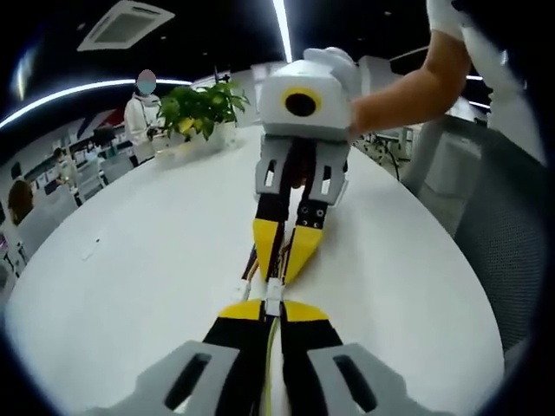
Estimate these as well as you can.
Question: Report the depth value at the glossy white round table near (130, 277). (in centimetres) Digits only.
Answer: 16.2

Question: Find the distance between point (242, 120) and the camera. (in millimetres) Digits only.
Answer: 5257

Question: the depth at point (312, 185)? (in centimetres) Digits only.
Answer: 14.6

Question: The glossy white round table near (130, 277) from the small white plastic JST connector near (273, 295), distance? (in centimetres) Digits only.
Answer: 18.0

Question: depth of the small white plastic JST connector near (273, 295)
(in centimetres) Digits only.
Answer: 12.4

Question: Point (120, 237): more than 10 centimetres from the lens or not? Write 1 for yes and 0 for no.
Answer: 1

